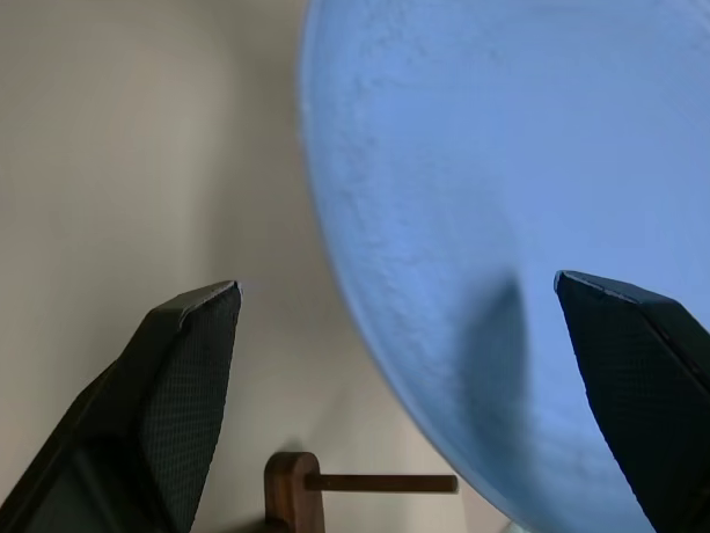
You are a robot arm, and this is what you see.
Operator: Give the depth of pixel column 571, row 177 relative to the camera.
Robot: Looking through the camera, pixel column 571, row 177 is about 0.128 metres away.
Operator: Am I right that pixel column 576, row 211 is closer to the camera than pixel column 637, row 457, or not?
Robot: no
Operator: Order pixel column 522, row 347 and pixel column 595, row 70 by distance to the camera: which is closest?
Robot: Between pixel column 522, row 347 and pixel column 595, row 70, the lens is nearest to pixel column 522, row 347.
